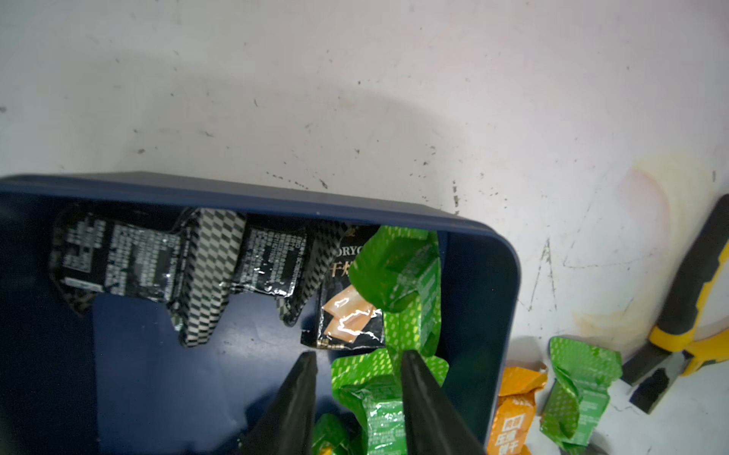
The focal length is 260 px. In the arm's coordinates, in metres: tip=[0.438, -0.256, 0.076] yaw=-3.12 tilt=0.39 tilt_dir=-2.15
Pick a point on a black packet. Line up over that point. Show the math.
Black packet: pixel (370, 340)
Spot straight below the gripper: (342, 313)
Offset right in the picture ≈ 0.016 m
Offset up in the picture ≈ -0.017 m
Picture right, in the arm's axes = (cos(yaw), sin(yaw)) = (cos(-3.12), sin(-3.12)) = (-1.000, -0.022)
Picture up, in the arm's axes = (-sin(yaw), cos(yaw)) = (0.022, -1.000)
Move = offset right · picture right + offset up · picture up = 0.016 · (-1.000, -0.022) + (-0.017) · (0.022, -1.000) = (-0.016, 0.017) m
Target = tip + move = (0.438, -0.256) + (-0.016, 0.017) = (0.422, -0.239) m
Length of the move = √((-0.016)² + 0.017²) = 0.023 m
Lined up before moving (within 0.02 m)? 0.023 ≥ 0.02, so no
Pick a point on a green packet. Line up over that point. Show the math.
Green packet: pixel (588, 367)
Spot straight below the gripper: (342, 313)
Offset right in the picture ≈ 0.194 m
Offset up in the picture ≈ -0.070 m
Picture right, in the arm's axes = (cos(yaw), sin(yaw)) = (cos(-3.12), sin(-3.12)) = (-1.000, -0.022)
Picture up, in the arm's axes = (-sin(yaw), cos(yaw)) = (0.022, -1.000)
Move = offset right · picture right + offset up · picture up = 0.194 · (-1.000, -0.022) + (-0.070) · (0.022, -1.000) = (-0.196, 0.066) m
Target = tip + move = (0.438, -0.256) + (-0.196, 0.066) = (0.242, -0.190) m
Length of the move = √((-0.196)² + 0.066²) = 0.207 m
Lined up before moving (within 0.02 m)? 0.207 ≥ 0.02, so no
